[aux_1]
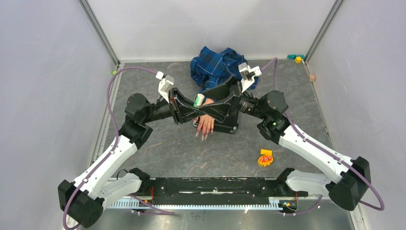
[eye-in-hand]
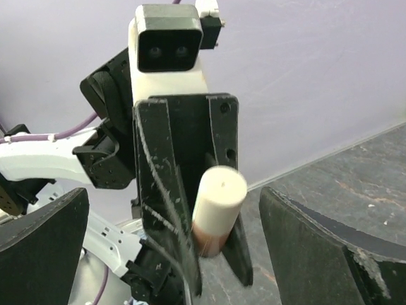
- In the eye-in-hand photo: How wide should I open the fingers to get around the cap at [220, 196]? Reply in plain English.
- Width-wise, the cap at [220, 196] comes in at 0.022 m.
